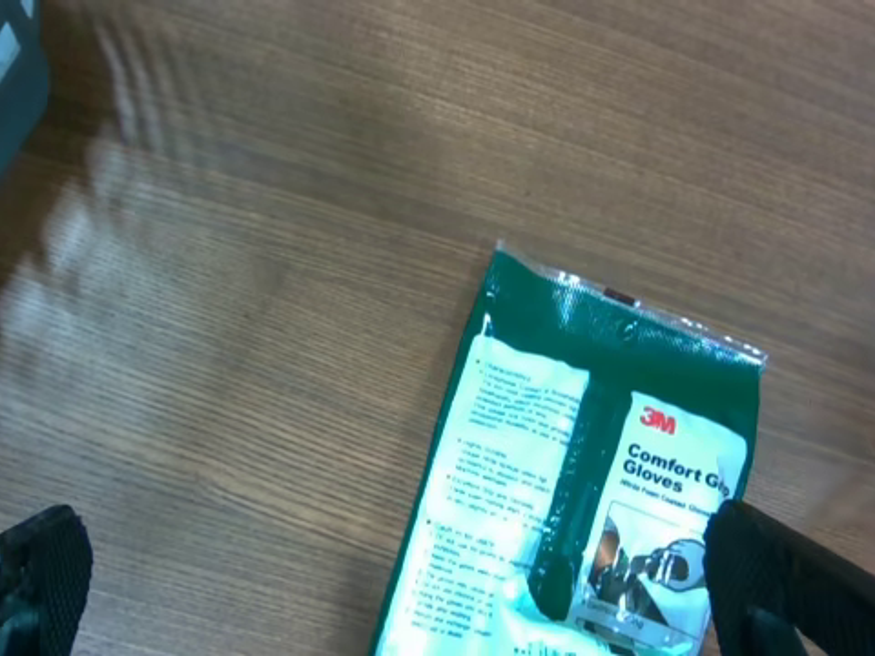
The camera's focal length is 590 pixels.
### Distance of the green glove pack at pixel (593, 445) from the gripper fingertips? [cm]
16.5

